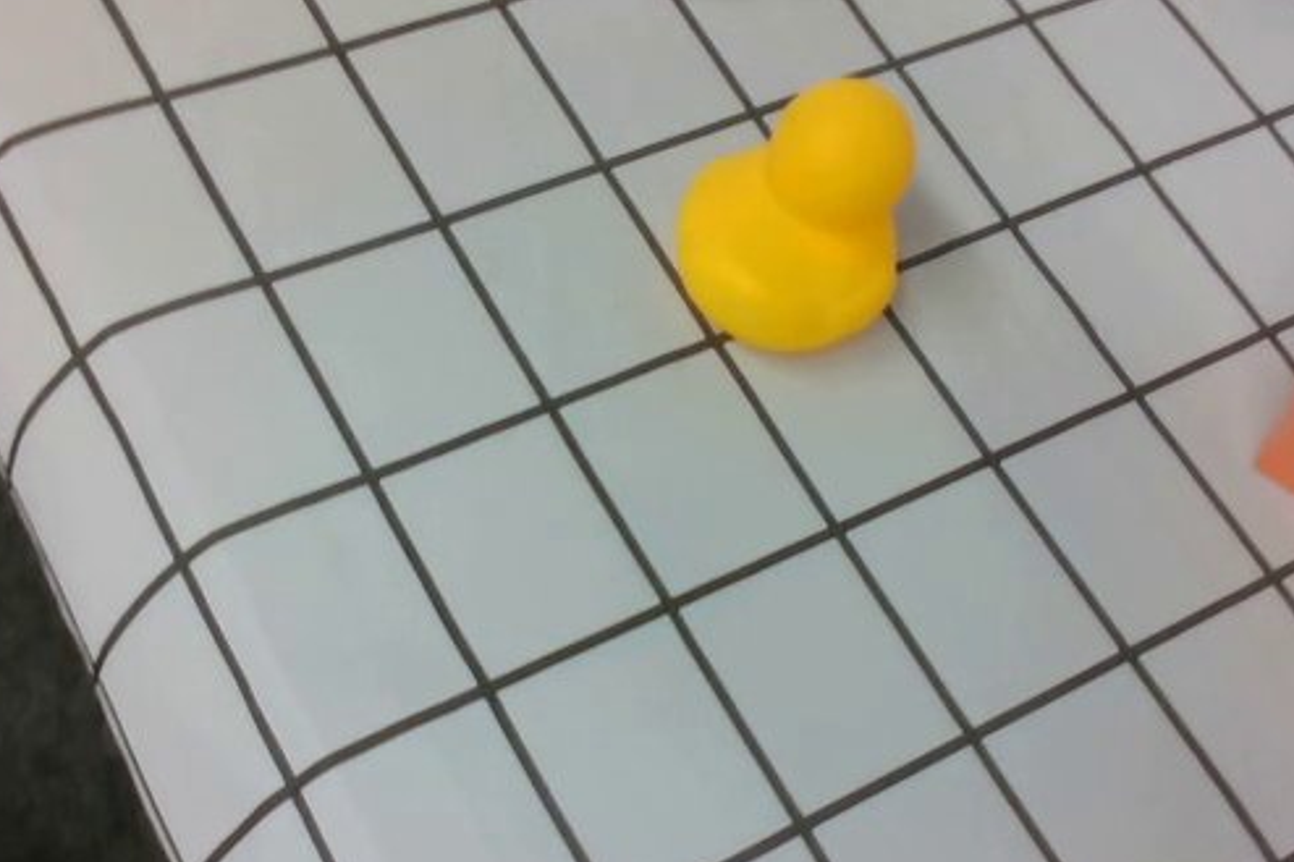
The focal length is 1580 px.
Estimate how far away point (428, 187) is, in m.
0.405
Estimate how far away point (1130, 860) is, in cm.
36.5
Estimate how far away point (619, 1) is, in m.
0.444
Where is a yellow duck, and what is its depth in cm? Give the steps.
Pixel: (800, 221)
Edge pixels: (772, 349), (812, 87)
Size in the image = sqrt((812 - 772)^2 + (349 - 87)^2) = 265 px
Actual size: about 6.3 cm
Depth = focal length * actual size / size in the image = 1580 * 6.3 / 265 = 37.6 cm
